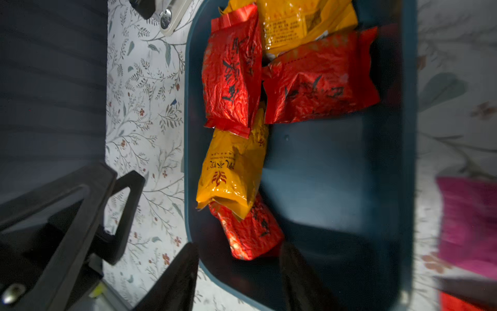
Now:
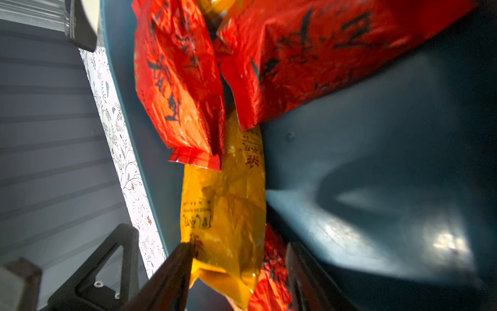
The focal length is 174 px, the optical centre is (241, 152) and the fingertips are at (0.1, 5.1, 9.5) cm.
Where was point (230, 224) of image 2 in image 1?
[245, 171]
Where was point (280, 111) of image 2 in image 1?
[289, 120]
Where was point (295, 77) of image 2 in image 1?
[303, 103]
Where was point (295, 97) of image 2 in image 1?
[300, 115]
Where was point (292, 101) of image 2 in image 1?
[297, 117]
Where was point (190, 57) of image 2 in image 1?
[249, 68]
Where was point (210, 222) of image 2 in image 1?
[233, 166]
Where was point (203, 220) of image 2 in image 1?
[230, 164]
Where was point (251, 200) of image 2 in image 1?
[255, 165]
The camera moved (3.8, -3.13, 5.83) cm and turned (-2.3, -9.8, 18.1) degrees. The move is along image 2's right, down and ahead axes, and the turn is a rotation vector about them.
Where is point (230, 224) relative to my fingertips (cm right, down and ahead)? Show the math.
In image 1: (245, 171)
Lens distortion: small
With the camera's turn undone = (245, 171) rotated by (2.3, 9.8, -18.1) degrees = (279, 157)
Parallax in y = 157 - 224 = -67 px
Pixels from centre = 157 - 152 = 5 px
Depth = (focal length × move down - pixels from centre × move ahead) / parallax = (174 × (-3.13) - 5 × 5.83) / (-67) = (-544.62 - 29.15) / (-67) = -573.77 / (-67) = 8.6 cm
Right of the camera ≈ -0.5 cm
Down from the camera ≈ 3.3 cm
From the fingertips = (right, down, depth) - fingertips = (-0.5, 3.3, 8.6) - (0.1, 5.1, 9.5) = (-0.6, -1.8, -0.9) cm
Between the fingers? no
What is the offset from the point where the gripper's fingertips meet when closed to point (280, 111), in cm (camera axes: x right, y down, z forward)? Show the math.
In image 1: (289, 120)
Lens distortion: small
With the camera's turn undone = (289, 120) rotated by (2.3, 9.8, -18.1) degrees = (308, 91)
Parallax in x = 308 - 280 = 28 px
Pixels from centre = 308 - 241 = 67 px
Depth = (focal length × move right - pixels from centre × move ahead) / parallax = (174 × 3.8 - 67 × 5.83) / 28 = (661.2 - 390.61) / 28 = 270.59 / 28 = 9.7 cm
Right of the camera ≈ 2.2 cm
Down from the camera ≈ -2.1 cm
From the fingertips = (right, down, depth) - fingertips = (2.2, -2.1, 9.7) - (0.1, 5.1, 9.5) = (2.1, -7.2, 0.2) cm
Between the fingers? no
